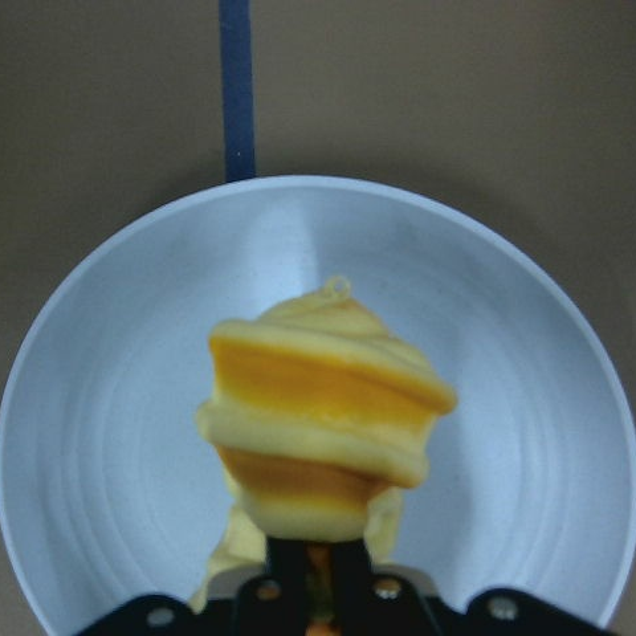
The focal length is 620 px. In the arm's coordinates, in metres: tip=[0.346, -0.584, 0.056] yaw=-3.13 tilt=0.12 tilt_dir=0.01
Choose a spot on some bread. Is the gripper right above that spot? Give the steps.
Bread: at (319, 410)
Spot straight below the gripper: (318, 460)
Gap right in the picture ~ 0.003 m
Gap up in the picture ~ 0.040 m
Picture right, in the arm's axes = (cos(yaw), sin(yaw)) = (cos(-3.13), sin(-3.13)) = (-1.000, -0.012)
Picture up, in the arm's axes = (-sin(yaw), cos(yaw)) = (0.012, -1.000)
Move = gap right * picture right + gap up * picture up = 0.003 * (-1.000, -0.012) + 0.040 * (0.012, -1.000) = (-0.003, -0.040) m
Target = tip + move = (0.346, -0.584) + (-0.003, -0.040) = (0.343, -0.624) m
Length of the move = sqrt((-0.003)**2 + (-0.040)**2) = 0.040 m
Lined up (within 0.02 m)? 0.040 >= 0.02, so no
